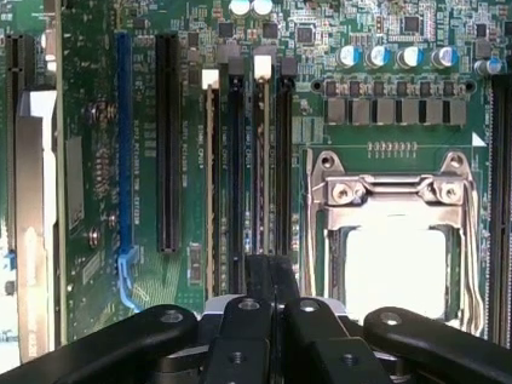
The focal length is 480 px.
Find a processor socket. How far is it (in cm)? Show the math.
Position in the image: (400, 233)
Edge pixels: (309, 242), (477, 242)
Apparent span = 477 - 309 = 168 px
Physical span ≈ 7.3 cm
Depth = focal length × physical span / apparent span = 480 × 7.3 / 168 = 20.9 cm
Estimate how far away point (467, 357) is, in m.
0.087
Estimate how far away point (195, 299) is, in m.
0.206
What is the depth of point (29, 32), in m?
0.201
